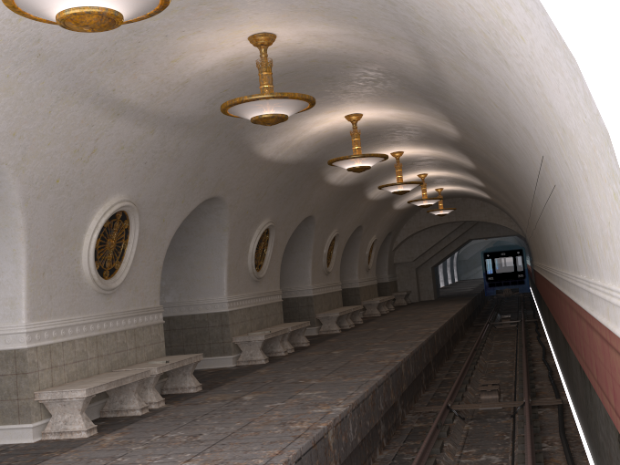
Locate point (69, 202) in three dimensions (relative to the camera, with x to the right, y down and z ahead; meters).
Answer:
(-2.67, -0.33, 9.08)

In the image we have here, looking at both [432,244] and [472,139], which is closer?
[472,139]

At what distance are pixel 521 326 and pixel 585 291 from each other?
2243 cm

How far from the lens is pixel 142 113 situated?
30.3 ft

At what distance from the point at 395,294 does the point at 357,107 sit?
20132 millimetres

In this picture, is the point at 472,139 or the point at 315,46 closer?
the point at 315,46

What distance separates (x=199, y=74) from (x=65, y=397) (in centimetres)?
379

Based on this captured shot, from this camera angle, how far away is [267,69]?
8474mm

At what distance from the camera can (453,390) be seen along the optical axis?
14.4 m

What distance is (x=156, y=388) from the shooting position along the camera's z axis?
448 inches

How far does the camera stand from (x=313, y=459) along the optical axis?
7.23 metres

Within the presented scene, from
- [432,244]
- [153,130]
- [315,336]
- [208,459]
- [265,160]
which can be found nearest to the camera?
[208,459]

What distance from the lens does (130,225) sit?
10.6 m

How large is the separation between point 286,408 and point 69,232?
3.17 meters

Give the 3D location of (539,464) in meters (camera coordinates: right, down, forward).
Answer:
(2.64, 2.67, 9.31)

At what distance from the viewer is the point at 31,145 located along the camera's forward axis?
7.95m

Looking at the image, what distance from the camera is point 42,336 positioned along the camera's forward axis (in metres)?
8.87

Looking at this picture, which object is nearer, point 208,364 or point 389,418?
point 389,418

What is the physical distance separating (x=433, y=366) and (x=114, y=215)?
9645 mm

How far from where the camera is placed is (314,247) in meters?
20.2

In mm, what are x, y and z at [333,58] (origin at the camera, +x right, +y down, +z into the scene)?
(276, -2059, 9534)

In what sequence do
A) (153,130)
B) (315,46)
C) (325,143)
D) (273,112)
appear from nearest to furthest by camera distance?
(273,112) < (315,46) < (153,130) < (325,143)

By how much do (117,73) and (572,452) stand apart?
6971 mm
